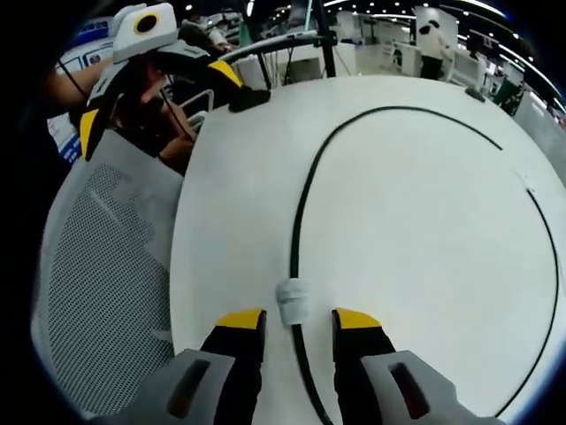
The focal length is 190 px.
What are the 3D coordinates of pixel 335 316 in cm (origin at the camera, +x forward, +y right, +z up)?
(9.2, 2.5, -5.3)

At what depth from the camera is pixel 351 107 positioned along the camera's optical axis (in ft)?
0.937

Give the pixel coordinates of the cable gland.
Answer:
[292, 303]

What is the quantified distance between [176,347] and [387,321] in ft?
0.618

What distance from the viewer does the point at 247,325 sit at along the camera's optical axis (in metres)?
0.082

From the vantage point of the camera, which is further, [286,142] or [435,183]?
[286,142]

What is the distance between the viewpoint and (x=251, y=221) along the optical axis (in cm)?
18.5

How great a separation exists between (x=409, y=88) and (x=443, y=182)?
0.386 m

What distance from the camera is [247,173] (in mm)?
229

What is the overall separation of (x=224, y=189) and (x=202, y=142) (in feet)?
0.559

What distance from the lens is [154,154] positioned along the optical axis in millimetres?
558

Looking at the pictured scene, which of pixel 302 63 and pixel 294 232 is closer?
pixel 294 232

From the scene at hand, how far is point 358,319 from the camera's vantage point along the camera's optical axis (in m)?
0.085

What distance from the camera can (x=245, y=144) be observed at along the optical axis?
27.0cm

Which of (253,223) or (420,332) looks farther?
(253,223)

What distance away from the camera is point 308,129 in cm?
26.1

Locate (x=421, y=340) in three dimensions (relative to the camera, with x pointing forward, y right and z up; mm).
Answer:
(95, 100, -93)

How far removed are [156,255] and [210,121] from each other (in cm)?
32.9
